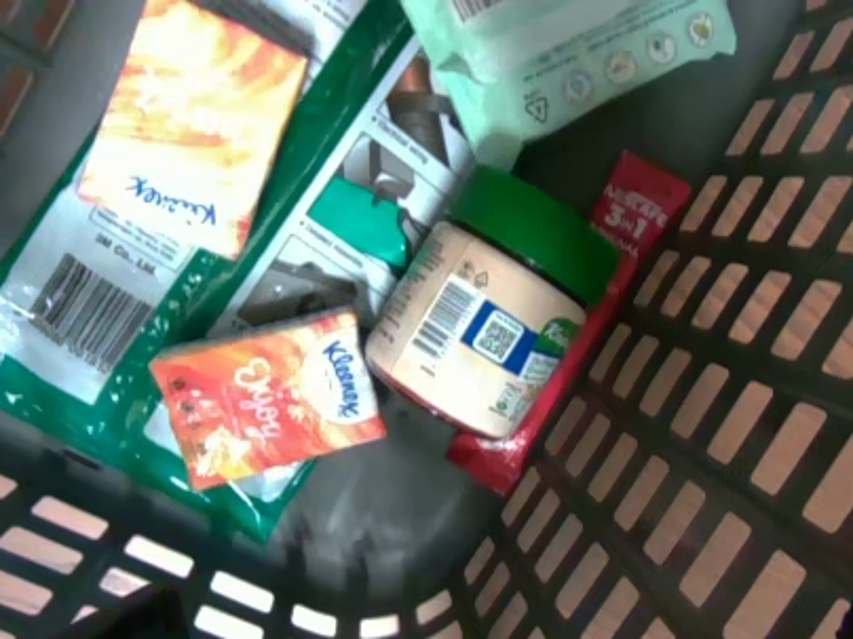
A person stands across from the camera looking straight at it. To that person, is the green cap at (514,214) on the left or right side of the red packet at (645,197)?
right
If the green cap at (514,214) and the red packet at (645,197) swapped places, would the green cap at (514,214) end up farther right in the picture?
yes
